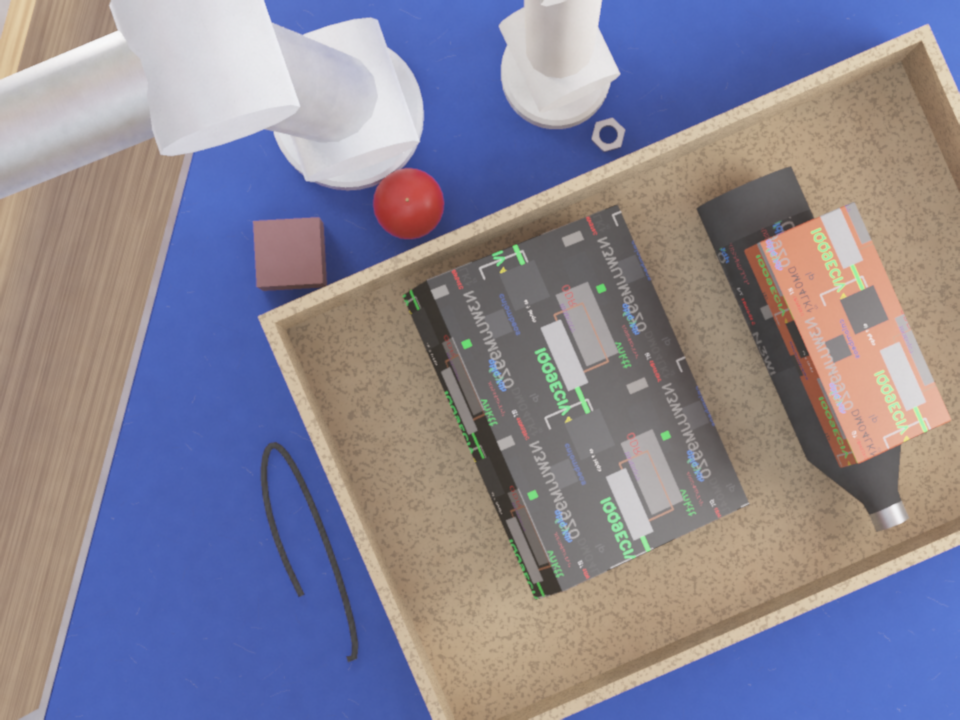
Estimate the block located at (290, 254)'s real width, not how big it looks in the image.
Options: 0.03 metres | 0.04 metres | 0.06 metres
0.06 metres
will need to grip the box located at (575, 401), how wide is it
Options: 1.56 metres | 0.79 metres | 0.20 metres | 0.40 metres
0.20 metres
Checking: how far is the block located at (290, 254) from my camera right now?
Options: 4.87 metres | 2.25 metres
2.25 metres
